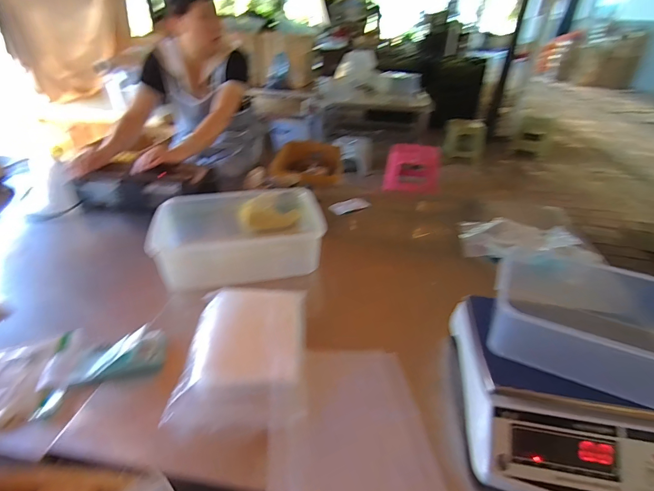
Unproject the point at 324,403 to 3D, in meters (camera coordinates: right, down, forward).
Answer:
(-0.004, 0.250, 0.556)

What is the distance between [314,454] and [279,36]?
265.7 cm

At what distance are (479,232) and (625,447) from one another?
608mm

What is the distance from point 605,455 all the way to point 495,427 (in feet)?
0.44

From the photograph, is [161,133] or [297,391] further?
[161,133]

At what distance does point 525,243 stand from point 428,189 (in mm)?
1294

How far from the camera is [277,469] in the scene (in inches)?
18.59

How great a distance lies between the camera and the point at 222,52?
129.7 cm

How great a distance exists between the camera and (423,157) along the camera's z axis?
86.53 inches

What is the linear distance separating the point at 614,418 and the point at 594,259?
1.870ft

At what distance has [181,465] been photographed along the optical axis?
0.47 m

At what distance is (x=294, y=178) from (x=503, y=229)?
2.271ft

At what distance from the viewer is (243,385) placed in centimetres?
56.1

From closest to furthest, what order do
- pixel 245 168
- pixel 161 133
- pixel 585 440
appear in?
pixel 585 440, pixel 245 168, pixel 161 133

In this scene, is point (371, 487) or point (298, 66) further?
point (298, 66)

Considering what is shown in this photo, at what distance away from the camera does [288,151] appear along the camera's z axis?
1609 millimetres

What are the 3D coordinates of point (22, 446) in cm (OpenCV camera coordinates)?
(-42.9, 28.3, 49.9)

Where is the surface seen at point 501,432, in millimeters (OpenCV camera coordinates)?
(230, 246, 462)

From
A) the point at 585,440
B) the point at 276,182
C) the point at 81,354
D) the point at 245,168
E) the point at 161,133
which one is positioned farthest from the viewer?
the point at 161,133

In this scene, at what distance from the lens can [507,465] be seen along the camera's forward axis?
0.45m

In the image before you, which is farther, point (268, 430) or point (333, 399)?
point (333, 399)

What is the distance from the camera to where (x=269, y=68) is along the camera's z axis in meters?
2.65

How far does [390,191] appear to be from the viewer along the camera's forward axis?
250.8cm
